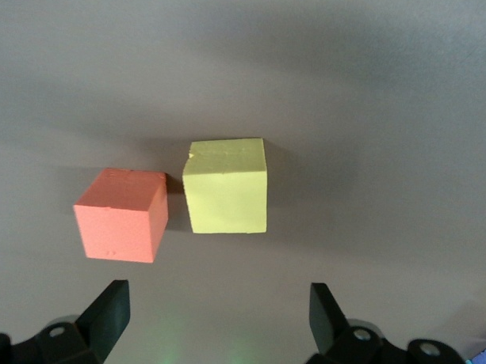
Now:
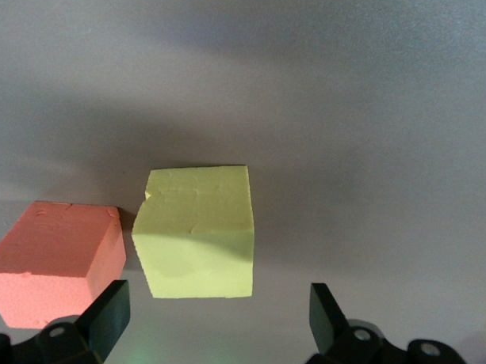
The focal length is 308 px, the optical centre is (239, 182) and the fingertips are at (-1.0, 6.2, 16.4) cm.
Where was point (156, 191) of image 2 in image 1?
[197, 153]
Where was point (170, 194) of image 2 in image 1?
[207, 154]
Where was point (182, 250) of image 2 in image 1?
[217, 187]
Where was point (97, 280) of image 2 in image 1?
[153, 219]
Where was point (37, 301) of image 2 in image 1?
[111, 232]
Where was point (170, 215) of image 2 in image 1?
[208, 165]
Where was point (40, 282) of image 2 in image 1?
[116, 214]
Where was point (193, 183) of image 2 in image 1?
[223, 148]
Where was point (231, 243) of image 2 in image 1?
[251, 182]
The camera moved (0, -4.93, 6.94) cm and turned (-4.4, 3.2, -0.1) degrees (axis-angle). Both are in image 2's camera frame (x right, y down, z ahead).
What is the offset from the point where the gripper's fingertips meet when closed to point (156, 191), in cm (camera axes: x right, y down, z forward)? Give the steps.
In image 1: (197, 153)
Lens distortion: small
With the camera's turn undone = (197, 153) rotated by (4.4, -3.2, 0.1) degrees = (179, 128)
Parallax in y = 128 - 191 = -63 px
Pixels from centre = 128 - 182 = -54 px
Depth = (focal length · move down - pixels from centre · move ahead) / parallax = (308 · (-4.93) - (-54) · 6.94) / (-63) = (-1518.44 - (-374.76)) / (-63) = -1143.68 / (-63) = 18.2 cm
Right of the camera = (x - centre x) · depth / focal length = (156 - 239) · 18.2 / 308 = -4.9 cm
Down from the camera = (y - centre y) · depth / focal length = (191 - 182) · 18.2 / 308 = 0.5 cm
Offset = (right, down, depth) - fingertips = (-4.9, 0.5, 18.2) - (-1.0, 6.2, 16.4) = (-3.9, -5.7, 1.8) cm
Between the fingers? no
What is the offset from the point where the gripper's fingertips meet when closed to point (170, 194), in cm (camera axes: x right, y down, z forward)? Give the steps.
In image 1: (207, 154)
Lens distortion: small
With the camera's turn undone = (207, 154) rotated by (4.4, -3.2, 0.1) degrees = (189, 130)
Parallax in y = 130 - 194 = -64 px
Pixels from centre = 130 - 182 = -52 px
Depth = (focal length · move down - pixels from centre · move ahead) / parallax = (308 · (-4.93) - (-52) · 6.94) / (-64) = (-1518.44 - (-360.88)) / (-64) = -1157.56 / (-64) = 18.1 cm
Right of the camera = (x - centre x) · depth / focal length = (170 - 239) · 18.1 / 308 = -4.1 cm
Down from the camera = (y - centre y) · depth / focal length = (194 - 182) · 18.1 / 308 = 0.7 cm
Offset = (right, down, depth) - fingertips = (-4.1, 0.7, 18.1) - (-1.0, 6.2, 16.4) = (-3.1, -5.5, 1.7) cm
Between the fingers? no
